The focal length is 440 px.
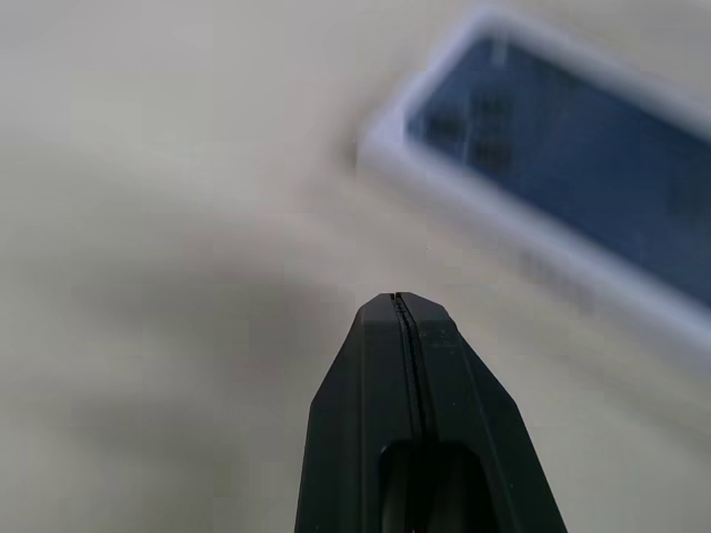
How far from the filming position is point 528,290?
13.9 cm

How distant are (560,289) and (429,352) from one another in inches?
3.59

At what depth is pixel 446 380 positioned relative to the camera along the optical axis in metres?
0.063

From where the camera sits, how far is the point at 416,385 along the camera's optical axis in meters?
0.064

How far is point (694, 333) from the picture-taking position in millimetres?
139

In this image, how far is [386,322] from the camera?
7.5 centimetres

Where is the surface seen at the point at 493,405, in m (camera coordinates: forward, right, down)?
(0.064, 0.020, 0.020)

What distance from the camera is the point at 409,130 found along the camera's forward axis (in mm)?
153

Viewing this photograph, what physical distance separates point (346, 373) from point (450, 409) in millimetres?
17

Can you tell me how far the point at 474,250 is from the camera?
0.143 meters

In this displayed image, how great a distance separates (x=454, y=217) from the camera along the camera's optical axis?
0.481ft

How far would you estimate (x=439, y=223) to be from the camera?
0.146 metres

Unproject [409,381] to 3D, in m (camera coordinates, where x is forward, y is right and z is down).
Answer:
(0.064, 0.008, 0.016)

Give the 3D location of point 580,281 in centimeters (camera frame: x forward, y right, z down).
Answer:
(14.3, 7.3, 0.4)
